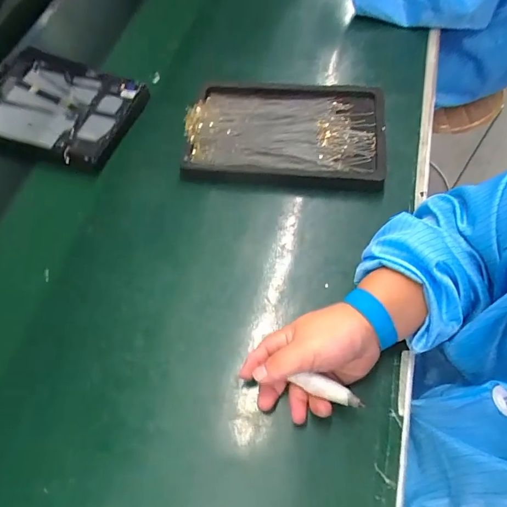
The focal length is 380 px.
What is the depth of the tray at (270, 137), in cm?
49.5
